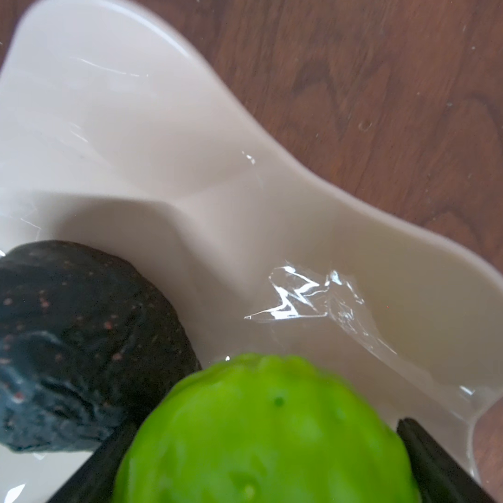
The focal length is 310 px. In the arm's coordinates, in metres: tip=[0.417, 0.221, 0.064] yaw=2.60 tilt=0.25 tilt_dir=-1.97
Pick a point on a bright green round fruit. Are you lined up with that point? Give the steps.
Bright green round fruit: at (263, 469)
Spot straight below the gripper: (278, 354)
Offset right in the picture ≈ -0.002 m
Offset up in the picture ≈ 0.019 m, after correcting for the viewing angle (in raw pixels, the point is below the landing spot)
Picture right, in the arm's axes = (cos(yaw), sin(yaw)) = (cos(2.60), sin(2.60)) = (-0.857, 0.516)
Picture up, in the arm's axes = (-sin(yaw), cos(yaw)) = (-0.516, -0.857)
Move = offset right × picture right + offset up × picture up = -0.002 × (-0.857, 0.516) + 0.019 × (-0.516, -0.857) = (-0.008, -0.017) m
Goal = tip + move = (0.417, 0.221) + (-0.008, -0.017) = (0.409, 0.204) m
Length of the move = √((-0.008)² + (-0.017)²) = 0.019 m
Lined up (within 0.02 m)? 0.019 < 0.02, so yes
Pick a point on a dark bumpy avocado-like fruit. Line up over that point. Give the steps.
Dark bumpy avocado-like fruit: at (56, 344)
Spot straight below the gripper: (278, 354)
Offset right in the picture ≈ -0.057 m
Offset up in the picture ≈ 0.032 m
Picture right, in the arm's axes = (cos(yaw), sin(yaw)) = (cos(2.60), sin(2.60)) = (-0.857, 0.516)
Picture up, in the arm's axes = (-sin(yaw), cos(yaw)) = (-0.516, -0.857)
Move = offset right × picture right + offset up × picture up = -0.057 × (-0.857, 0.516) + 0.032 × (-0.516, -0.857) = (0.032, -0.057) m
Goal = tip + move = (0.417, 0.221) + (0.032, -0.057) = (0.449, 0.164) m
Length of the move = √(0.032² + (-0.057)²) = 0.065 m
Lined up before moving (within 0.02 m)? 0.065 ≥ 0.02, so no
